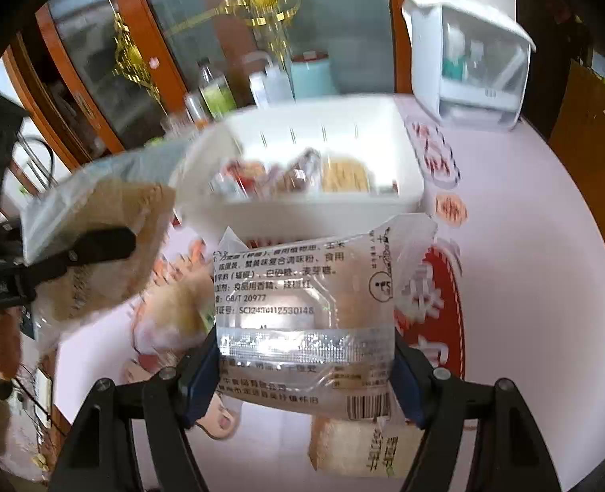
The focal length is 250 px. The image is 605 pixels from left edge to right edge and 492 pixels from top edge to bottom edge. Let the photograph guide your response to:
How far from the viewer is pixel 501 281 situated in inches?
8.89

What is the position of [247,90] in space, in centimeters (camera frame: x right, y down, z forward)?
(-15.9, -45.2, 59.3)

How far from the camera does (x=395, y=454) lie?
148 mm

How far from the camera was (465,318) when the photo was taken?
0.217 m

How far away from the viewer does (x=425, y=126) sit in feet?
1.367

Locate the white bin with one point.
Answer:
(315, 172)

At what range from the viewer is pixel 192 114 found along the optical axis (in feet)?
1.806

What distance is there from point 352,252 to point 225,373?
2.96 inches

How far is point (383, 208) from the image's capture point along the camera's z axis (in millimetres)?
234

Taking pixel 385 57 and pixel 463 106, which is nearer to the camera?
pixel 463 106

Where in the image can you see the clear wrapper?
(303, 340)

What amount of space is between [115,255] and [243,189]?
0.253m

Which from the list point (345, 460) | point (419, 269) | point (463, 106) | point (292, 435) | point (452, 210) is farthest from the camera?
point (463, 106)

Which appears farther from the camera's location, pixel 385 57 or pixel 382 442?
pixel 385 57

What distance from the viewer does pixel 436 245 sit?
27.2 centimetres

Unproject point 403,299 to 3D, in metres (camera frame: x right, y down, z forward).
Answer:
(0.110, 0.057, 0.246)

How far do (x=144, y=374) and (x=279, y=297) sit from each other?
11.64 inches

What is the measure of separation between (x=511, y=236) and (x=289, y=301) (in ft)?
1.132

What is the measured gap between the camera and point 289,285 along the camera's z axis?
0.098 m
